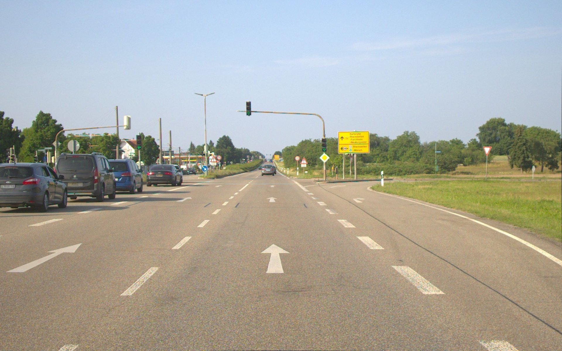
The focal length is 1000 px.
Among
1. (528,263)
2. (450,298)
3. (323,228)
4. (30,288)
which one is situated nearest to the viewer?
(450,298)

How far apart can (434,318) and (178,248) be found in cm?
824

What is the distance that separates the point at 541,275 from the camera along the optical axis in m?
13.3

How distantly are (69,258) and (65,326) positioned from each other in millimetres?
6222

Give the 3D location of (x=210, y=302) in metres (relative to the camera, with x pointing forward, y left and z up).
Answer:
(10.66, 0.73, -1.38)

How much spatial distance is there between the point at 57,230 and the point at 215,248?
5.14 meters

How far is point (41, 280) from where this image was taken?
12.5 meters

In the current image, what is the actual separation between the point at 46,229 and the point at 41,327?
41.8 feet

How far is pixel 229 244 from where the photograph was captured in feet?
58.9

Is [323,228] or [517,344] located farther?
[323,228]

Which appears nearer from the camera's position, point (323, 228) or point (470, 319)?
point (470, 319)

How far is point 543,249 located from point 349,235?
441 centimetres

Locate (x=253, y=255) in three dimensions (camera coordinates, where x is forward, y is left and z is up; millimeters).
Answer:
(15906, 410, -1311)

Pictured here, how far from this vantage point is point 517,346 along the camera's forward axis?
8207mm

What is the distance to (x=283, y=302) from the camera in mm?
10694

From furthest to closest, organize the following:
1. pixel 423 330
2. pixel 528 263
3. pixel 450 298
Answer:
pixel 528 263
pixel 450 298
pixel 423 330

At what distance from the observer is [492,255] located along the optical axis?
16139 mm

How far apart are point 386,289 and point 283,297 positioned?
148cm

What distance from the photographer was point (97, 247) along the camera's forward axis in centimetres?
1709

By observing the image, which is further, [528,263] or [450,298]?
[528,263]

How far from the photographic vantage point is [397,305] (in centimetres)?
1048

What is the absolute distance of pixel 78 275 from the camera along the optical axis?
13161 millimetres

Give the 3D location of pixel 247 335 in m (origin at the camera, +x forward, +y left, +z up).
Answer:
(8.62, 0.27, -1.39)
